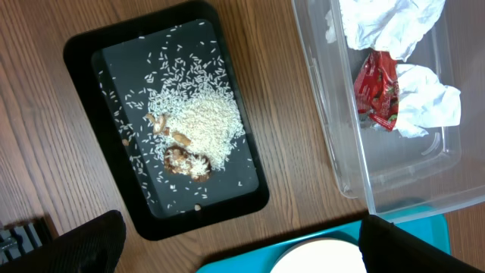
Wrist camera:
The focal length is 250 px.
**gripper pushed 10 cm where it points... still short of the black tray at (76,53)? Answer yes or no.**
yes

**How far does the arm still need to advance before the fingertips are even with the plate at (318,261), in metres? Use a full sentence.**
Measured along the approach axis, the fingertips are short of the plate at (318,261) by 0.193 m.

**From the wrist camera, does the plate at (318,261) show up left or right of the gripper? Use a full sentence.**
Relative to my fingers, the plate at (318,261) is on my right.

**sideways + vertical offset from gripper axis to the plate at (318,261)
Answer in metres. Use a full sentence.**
To line the gripper up with the plate at (318,261) in its own frame, it should move 0.119 m to the right and 0.276 m down.

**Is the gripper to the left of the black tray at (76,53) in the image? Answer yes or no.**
no

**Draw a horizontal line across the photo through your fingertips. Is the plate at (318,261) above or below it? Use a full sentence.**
The plate at (318,261) appears below the fingertips in the photo.

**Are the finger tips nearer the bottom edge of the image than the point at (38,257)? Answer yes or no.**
No.

